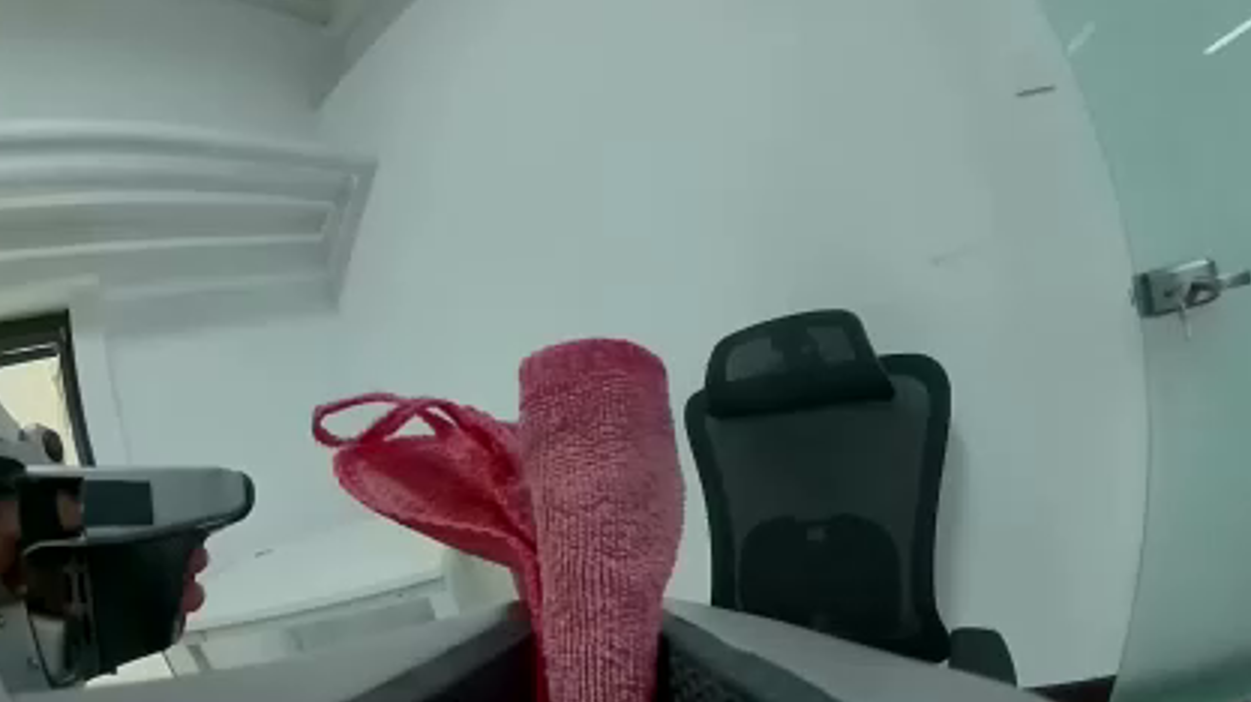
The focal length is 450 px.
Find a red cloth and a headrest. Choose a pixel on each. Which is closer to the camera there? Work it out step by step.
Red cloth: at (565, 496), depth ≈ 8.2 cm
Headrest: at (814, 358), depth ≈ 77.9 cm
Depths: 8.2 < 77.9
Closer: red cloth
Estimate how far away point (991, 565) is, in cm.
74.1
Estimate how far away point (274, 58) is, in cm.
155.2
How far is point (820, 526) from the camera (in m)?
0.790
